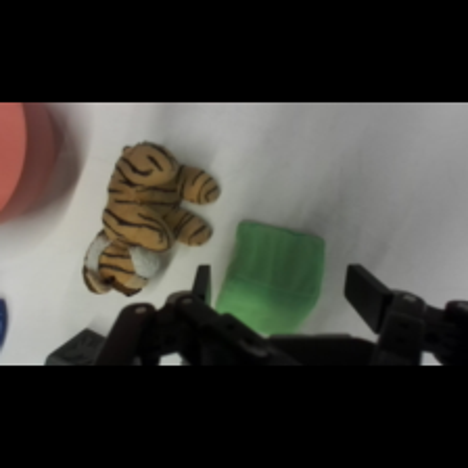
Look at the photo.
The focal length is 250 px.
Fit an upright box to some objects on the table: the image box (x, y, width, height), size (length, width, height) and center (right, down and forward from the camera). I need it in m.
- tiger plush toy: [84, 142, 135, 155], [0.121, 0.079, 0.075], [-0.067, -0.005, 0.213] m

